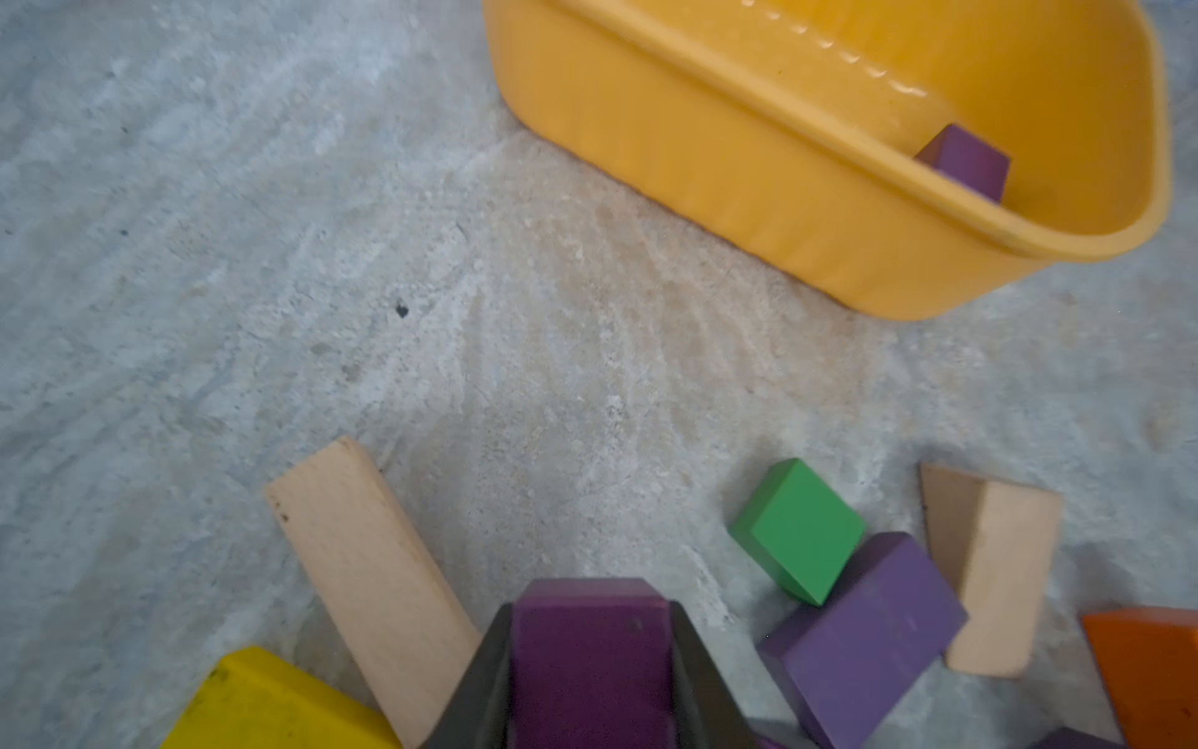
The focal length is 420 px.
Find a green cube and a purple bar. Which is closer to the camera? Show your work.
Green cube: at (796, 528), depth ≈ 12.9 cm
Purple bar: at (593, 688), depth ≈ 7.0 cm
Depths: 7.0 < 12.9
Closer: purple bar
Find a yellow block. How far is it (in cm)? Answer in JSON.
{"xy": [259, 706], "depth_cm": 9.8}
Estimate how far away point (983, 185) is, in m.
0.167
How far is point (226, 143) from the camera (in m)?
0.161
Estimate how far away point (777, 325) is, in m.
0.169
